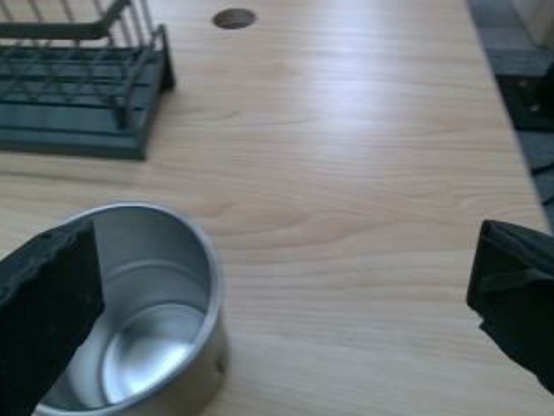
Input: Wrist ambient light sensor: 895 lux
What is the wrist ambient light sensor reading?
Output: The wrist ambient light sensor reads 895 lux.
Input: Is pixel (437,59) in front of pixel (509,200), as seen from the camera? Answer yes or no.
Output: no
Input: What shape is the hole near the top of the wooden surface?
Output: Round
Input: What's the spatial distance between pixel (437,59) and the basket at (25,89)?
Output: 13.9 inches
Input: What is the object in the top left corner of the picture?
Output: It is a dark rack with wire sides and a tray-like base.
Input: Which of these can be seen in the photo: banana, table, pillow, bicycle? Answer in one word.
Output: Table
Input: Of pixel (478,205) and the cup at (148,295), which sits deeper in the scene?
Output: pixel (478,205)
